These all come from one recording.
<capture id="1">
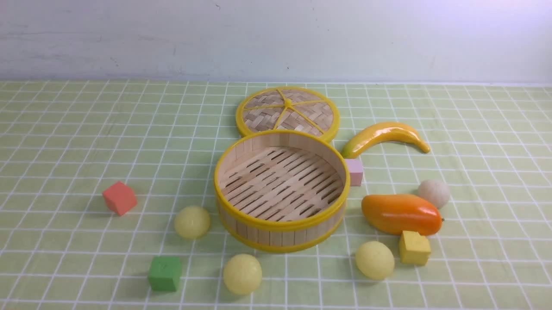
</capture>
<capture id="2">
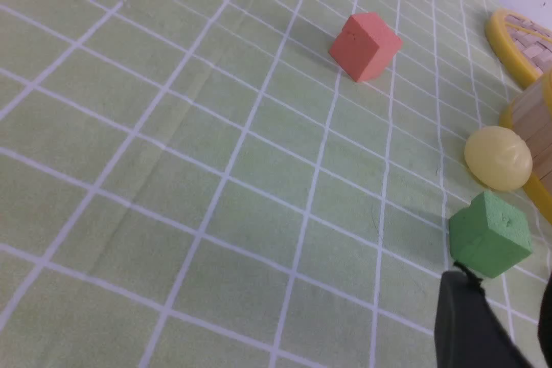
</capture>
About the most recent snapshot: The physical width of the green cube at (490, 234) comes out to 0.053 metres.
